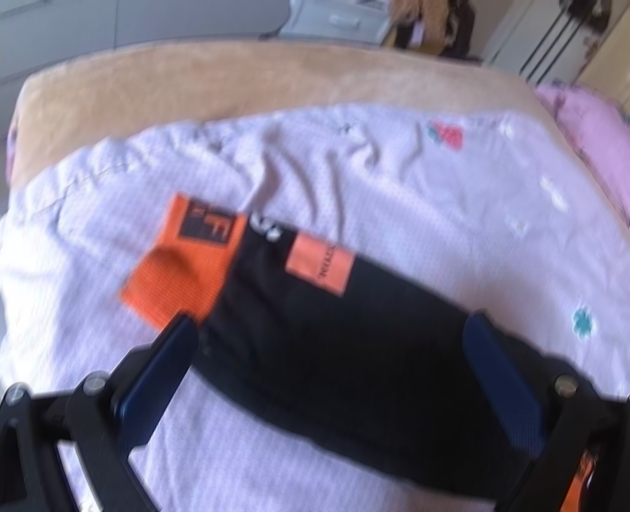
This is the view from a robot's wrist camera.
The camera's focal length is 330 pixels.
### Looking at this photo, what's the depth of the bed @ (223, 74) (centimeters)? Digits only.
31.9

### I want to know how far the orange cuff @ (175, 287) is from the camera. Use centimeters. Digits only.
16.9

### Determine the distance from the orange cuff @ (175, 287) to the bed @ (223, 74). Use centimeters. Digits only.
26.8

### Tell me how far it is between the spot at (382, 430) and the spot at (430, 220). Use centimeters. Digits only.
18.4

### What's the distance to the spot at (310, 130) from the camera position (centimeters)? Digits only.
27.2

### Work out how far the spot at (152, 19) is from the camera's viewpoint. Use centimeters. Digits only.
67.2

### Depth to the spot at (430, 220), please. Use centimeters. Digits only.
27.7

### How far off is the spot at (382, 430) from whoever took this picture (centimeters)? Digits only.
16.9

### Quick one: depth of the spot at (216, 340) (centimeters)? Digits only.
16.7

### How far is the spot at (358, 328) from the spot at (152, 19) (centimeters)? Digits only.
99.3

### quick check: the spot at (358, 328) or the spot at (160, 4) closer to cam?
spot at (358, 328)

